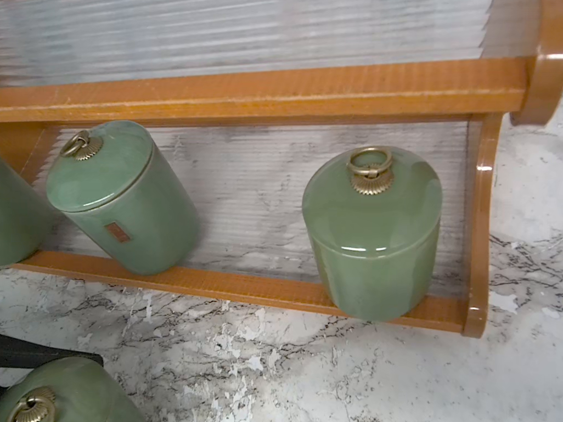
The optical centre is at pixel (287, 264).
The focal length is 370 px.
Suppose the camera sits at the origin with axes x forward, y right, z up. Where, in metres, is the sage green tea canister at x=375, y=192?
Answer:
(0.189, 0.041, 0.033)
